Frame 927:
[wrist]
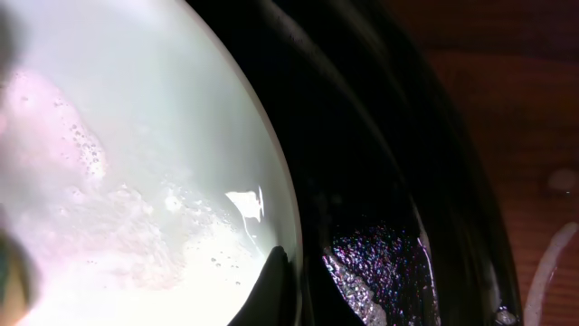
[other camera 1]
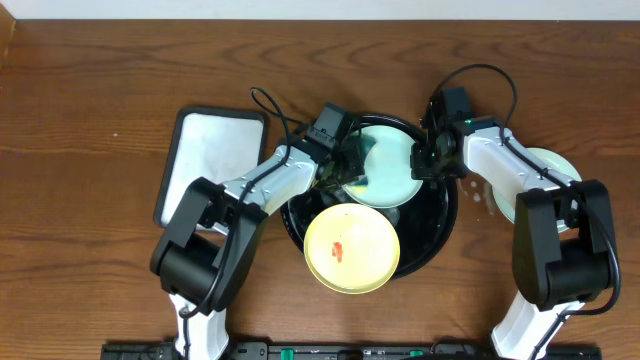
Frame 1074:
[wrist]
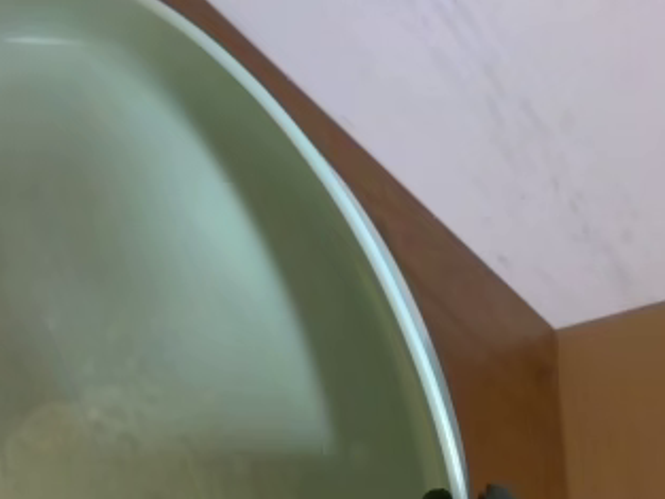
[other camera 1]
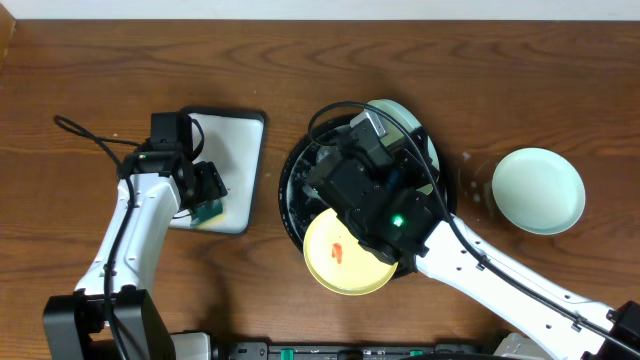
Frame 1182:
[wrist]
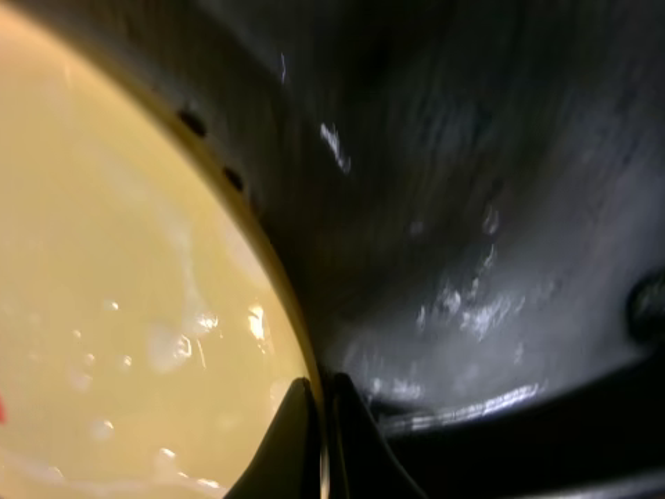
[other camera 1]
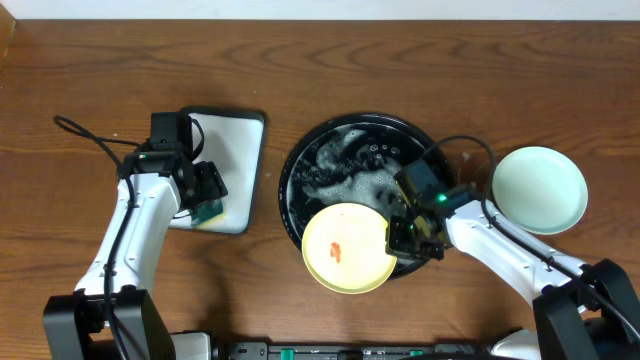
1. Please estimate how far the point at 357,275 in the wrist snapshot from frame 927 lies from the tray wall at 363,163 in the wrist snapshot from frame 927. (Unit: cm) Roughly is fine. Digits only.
4
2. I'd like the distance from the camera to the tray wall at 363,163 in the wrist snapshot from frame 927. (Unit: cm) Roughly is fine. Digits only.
9
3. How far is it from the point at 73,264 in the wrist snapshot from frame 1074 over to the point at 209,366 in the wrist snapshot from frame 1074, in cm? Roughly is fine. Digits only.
3
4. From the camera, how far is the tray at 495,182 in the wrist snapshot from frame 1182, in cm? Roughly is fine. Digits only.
8
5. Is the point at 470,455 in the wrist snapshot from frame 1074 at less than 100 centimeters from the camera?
Yes.
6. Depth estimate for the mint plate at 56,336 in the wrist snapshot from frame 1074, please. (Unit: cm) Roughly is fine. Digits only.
13
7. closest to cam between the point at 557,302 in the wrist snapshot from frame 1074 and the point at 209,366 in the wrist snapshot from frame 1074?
point at 209,366 in the wrist snapshot from frame 1074
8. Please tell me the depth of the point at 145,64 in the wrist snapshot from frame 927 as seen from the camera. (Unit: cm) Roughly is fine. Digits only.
9
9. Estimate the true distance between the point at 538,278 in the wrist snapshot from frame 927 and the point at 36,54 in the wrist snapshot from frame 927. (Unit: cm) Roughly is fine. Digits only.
18
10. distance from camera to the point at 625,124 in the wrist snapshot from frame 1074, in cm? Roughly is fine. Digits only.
61
